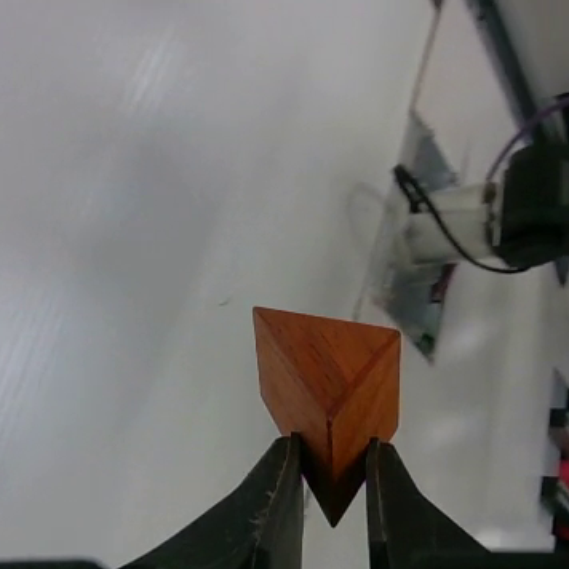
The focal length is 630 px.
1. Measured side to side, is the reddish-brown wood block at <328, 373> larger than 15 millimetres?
yes
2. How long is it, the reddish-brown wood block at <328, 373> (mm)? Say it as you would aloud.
forty-six millimetres
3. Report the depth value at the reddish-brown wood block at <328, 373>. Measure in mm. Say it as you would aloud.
one hundred thirty-four millimetres
